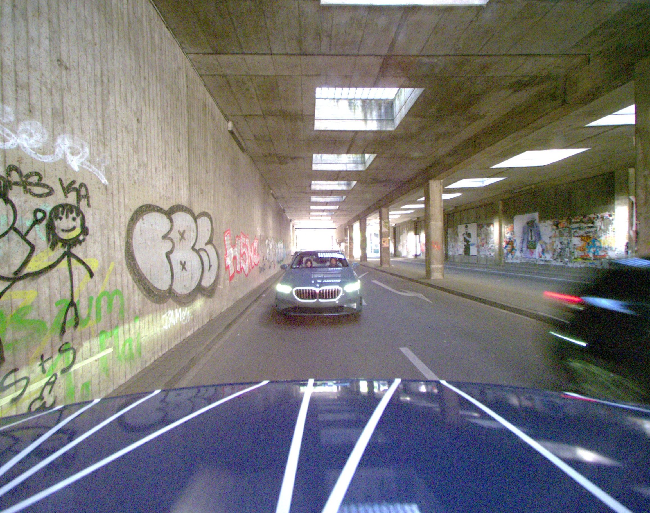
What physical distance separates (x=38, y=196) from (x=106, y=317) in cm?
130

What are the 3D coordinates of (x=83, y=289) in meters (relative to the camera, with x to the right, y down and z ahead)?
(-2.30, 0.32, 2.32)

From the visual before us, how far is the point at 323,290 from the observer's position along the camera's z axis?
5.16m

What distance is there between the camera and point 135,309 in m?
2.99

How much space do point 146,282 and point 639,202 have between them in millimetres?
7140

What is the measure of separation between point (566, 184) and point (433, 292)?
10832 millimetres

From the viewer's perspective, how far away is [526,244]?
54.1 feet

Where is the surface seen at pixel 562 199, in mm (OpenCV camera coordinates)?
(12393, -2997, 14125)

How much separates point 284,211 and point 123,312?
2006 centimetres

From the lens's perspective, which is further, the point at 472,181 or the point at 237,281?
the point at 472,181

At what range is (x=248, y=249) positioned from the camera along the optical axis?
352 inches

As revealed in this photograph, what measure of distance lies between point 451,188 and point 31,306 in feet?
55.6

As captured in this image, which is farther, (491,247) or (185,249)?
(491,247)

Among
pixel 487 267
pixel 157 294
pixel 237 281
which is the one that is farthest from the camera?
pixel 487 267

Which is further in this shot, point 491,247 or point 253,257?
point 491,247

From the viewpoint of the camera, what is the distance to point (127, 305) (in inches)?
113

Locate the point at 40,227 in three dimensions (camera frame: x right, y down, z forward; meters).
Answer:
(-2.28, -0.23, 1.91)

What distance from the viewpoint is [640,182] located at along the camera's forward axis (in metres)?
4.03

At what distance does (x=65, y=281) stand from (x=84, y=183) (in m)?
0.94

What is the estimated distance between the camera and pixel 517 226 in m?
17.1

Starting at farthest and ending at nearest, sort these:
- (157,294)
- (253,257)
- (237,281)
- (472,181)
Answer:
(472,181) → (253,257) → (237,281) → (157,294)

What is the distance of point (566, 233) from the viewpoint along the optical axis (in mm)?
14000

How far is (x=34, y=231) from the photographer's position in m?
1.88
